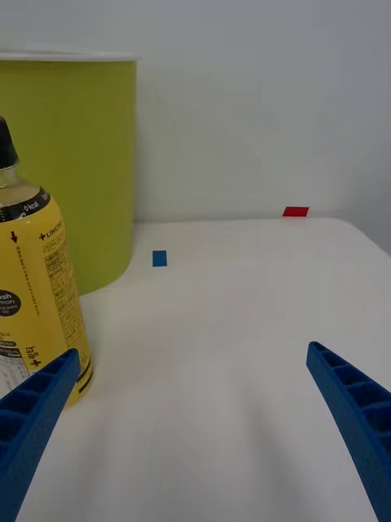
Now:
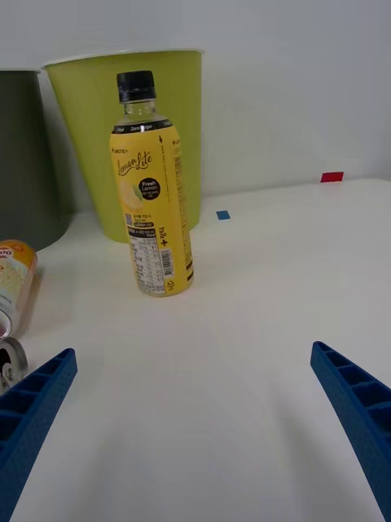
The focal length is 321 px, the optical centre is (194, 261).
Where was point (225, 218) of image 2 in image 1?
[160, 265]
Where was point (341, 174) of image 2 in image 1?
[306, 209]
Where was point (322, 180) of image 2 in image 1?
[284, 214]
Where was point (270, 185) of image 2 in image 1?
[225, 214]
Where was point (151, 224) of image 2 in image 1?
[13, 344]
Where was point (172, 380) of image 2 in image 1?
out of view
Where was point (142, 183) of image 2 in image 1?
out of view
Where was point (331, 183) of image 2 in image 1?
[295, 218]
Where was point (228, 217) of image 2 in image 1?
[165, 263]
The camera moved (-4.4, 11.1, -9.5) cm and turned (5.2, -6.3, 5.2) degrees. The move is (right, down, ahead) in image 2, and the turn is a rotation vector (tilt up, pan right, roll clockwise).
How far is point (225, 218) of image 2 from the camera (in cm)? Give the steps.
In image 1: (160, 265)
Lens distortion: small
Corrected for the turn = (160, 265) rotated by (-5.2, 6.3, -5.2) degrees = (197, 296)
Disparity in y = 296 - 218 = 78 px
Pixels from centre = 296 - 261 = 35 px
Depth = (focal length * move down - pixels from centre * move ahead) / disparity = (321 * 11.1 - 35 * (-9.5)) / 78 = (3563.1 - (-332.5)) / 78 = 3895.6 / 78 = 49.9 cm
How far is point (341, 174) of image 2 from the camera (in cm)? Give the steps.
In image 1: (306, 209)
Lens distortion: small
Corrected for the turn = (306, 209) rotated by (-5.2, 6.3, -5.2) degrees = (342, 225)
Disparity in y = 225 - 174 = 51 px
Pixels from centre = 225 - 261 = -36 px
Depth = (focal length * move down - pixels from centre * move ahead) / disparity = (321 * 11.1 - (-36) * (-9.5)) / 51 = (3563.1 - 342) / 51 = 3221.1 / 51 = 63.2 cm
